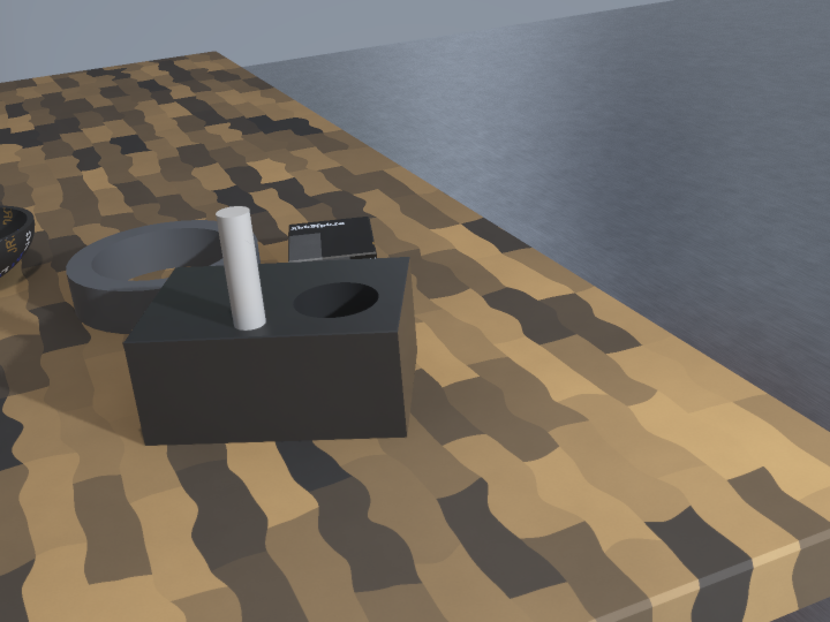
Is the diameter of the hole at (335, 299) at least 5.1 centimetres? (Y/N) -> N.
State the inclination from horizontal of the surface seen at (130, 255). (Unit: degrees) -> Approximately 90 degrees.
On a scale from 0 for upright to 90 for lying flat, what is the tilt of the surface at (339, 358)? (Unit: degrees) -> Approximately 0 degrees.
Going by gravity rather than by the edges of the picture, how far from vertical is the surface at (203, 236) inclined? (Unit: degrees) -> Approximately 0 degrees.
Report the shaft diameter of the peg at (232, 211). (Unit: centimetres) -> Approximately 1.3 centimetres.
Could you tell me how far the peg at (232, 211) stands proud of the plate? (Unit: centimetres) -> Approximately 4.7 centimetres.
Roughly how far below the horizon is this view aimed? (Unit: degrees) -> Approximately 25 degrees.
